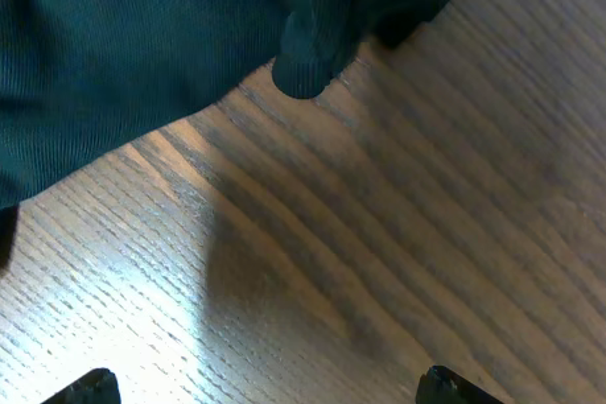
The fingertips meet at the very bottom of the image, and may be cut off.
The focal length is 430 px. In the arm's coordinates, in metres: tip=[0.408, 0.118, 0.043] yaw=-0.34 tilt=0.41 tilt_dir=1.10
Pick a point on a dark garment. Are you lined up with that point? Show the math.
Dark garment: at (0, 87)
Where the gripper would land: (258, 328)
Gap right in the image ≈ -0.074 m
Gap up in the image ≈ 0.075 m
Image right, in the arm's axes = (cos(yaw), sin(yaw)) = (cos(-0.34), sin(-0.34)) = (0.943, -0.333)
Image up, in the arm's axes = (-sin(yaw), cos(yaw)) = (0.333, 0.943)
Move = gap right × image right + gap up × image up = -0.074 × (0.943, -0.333) + 0.075 × (0.333, 0.943) = (-0.045, 0.095) m
Goal = tip + move = (0.408, 0.118) + (-0.045, 0.095) = (0.363, 0.213) m
Length of the move = √((-0.045)² + 0.095²) = 0.105 m
Lined up (within 0.02 m)? 0.105 ≥ 0.02, so no
